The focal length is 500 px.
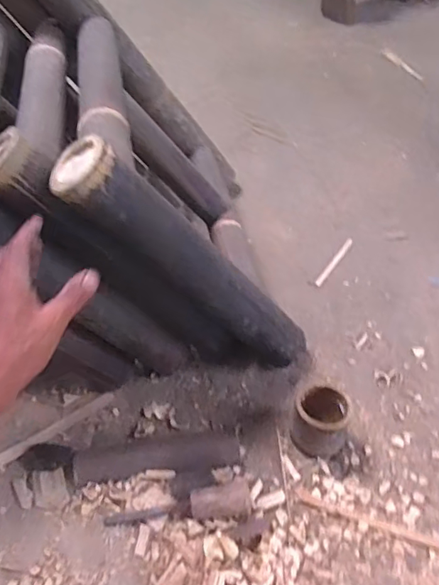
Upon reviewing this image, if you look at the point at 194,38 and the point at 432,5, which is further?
the point at 432,5

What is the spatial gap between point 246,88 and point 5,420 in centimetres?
116.7

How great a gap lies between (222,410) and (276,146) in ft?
2.730

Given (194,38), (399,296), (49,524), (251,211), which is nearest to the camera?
(49,524)

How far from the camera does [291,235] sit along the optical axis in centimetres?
112.3

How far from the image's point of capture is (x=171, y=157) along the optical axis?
84.2 centimetres

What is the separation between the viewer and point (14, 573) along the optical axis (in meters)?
0.659

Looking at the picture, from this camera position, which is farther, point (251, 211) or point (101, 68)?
point (251, 211)

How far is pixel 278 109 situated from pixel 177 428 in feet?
3.378

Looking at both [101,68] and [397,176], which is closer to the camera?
[101,68]

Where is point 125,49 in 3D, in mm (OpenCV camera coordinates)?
(-175, -453, 934)

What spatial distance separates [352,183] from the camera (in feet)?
4.097

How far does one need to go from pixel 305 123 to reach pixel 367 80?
33.2cm

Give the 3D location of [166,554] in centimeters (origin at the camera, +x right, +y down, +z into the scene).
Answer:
(-7.1, 35.0, 67.4)

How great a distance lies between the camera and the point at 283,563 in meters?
0.665

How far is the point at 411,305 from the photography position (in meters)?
0.968

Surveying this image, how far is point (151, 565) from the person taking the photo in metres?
0.666

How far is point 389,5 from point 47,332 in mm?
2082

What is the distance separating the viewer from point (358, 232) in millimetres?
1122

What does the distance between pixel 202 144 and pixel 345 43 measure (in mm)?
1027

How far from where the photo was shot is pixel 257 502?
71.8 cm

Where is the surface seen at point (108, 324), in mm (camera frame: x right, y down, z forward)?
(-160, 46, 722)

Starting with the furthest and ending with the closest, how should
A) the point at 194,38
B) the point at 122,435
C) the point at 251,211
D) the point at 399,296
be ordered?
the point at 194,38
the point at 251,211
the point at 399,296
the point at 122,435
